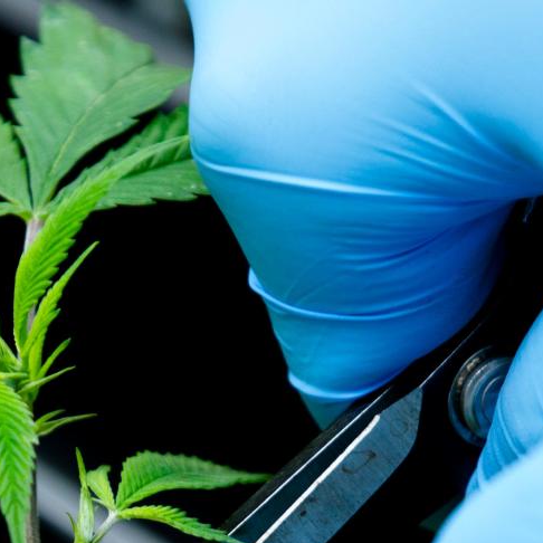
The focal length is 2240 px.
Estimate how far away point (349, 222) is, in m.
0.246
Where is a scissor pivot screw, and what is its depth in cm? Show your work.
Pixel: (478, 394)
Opposite edges: (466, 440), (491, 349)
Apparent size = √((491 - 466)² + (440 - 349)²) = 94 px
Real size ≈ 1.1 cm
Depth = focal length · real size / apparent size = 2240 · 1.1 / 94 = 26.2 cm
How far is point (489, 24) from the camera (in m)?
0.225
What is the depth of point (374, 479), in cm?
24.9
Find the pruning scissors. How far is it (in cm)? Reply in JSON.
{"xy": [330, 495], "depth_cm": 24.5}
